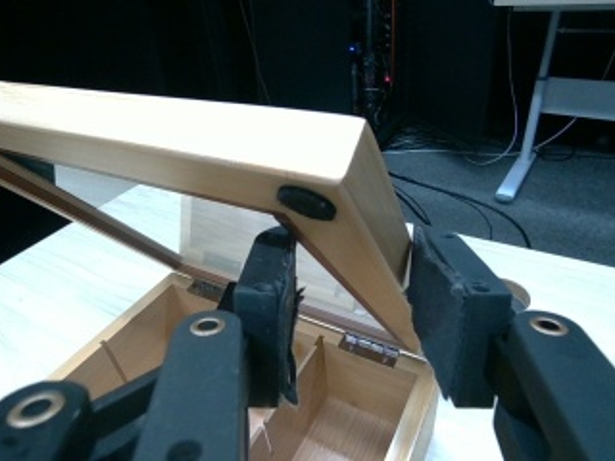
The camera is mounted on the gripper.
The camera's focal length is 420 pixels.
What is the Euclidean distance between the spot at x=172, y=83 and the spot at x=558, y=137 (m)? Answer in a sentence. The distance separating the spot at x=172, y=83 and the spot at x=558, y=137 is roughly 1.83 m.
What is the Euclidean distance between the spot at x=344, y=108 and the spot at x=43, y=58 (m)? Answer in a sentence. The distance separating the spot at x=344, y=108 and the spot at x=43, y=58 is roughly 1.05 m.
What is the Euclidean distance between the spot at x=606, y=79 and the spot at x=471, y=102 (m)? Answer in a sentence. The distance separating the spot at x=606, y=79 and the spot at x=471, y=102 is roughly 0.53 m.
